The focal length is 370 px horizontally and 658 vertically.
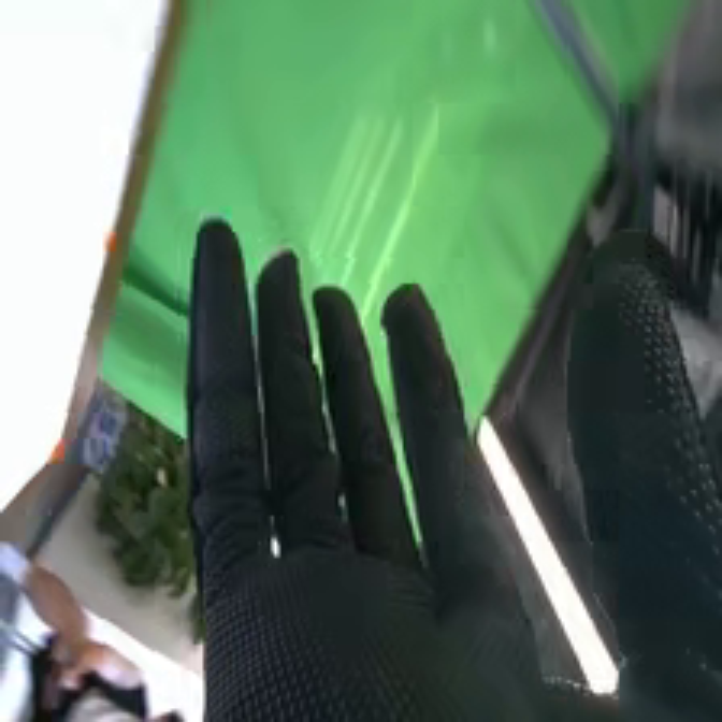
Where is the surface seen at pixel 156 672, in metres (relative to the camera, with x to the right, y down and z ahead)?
(-1.479, 1.255, 2.566)

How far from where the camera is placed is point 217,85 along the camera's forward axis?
1.098 meters

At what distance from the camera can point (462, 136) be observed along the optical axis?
3.892 feet

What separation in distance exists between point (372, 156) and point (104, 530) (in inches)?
109.24

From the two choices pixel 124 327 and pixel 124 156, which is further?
pixel 124 327

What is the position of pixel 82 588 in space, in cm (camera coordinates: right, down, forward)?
(-194.1, 88.9, 248.1)

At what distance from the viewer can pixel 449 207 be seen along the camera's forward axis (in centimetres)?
122.5

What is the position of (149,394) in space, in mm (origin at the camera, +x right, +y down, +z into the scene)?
(-745, 71, 1257)

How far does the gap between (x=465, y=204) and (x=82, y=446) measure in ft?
9.545

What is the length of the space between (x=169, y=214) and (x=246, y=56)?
1.234 ft

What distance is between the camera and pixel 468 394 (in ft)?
4.557

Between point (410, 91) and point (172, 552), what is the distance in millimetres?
2684

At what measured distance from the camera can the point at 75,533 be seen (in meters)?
2.621

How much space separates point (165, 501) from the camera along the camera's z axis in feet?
9.080

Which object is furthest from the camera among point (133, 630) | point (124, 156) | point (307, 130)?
point (133, 630)

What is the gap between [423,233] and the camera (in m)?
1.234

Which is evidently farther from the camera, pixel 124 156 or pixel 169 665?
pixel 169 665

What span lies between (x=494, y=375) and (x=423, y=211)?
46.3 centimetres

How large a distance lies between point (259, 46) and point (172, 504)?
2.359 meters

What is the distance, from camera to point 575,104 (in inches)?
47.22

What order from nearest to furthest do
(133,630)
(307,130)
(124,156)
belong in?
(124,156) → (307,130) → (133,630)

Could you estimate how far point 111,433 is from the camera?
106.30 inches

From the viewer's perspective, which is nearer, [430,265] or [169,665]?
[430,265]
